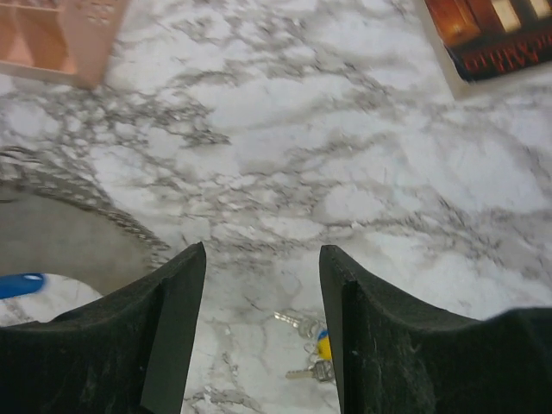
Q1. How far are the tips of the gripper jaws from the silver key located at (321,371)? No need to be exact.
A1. About 27 centimetres

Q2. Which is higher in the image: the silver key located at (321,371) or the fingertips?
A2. The fingertips

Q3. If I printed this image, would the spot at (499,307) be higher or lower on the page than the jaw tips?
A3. Lower

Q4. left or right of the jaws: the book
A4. Right

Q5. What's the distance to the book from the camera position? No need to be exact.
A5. About 37 centimetres

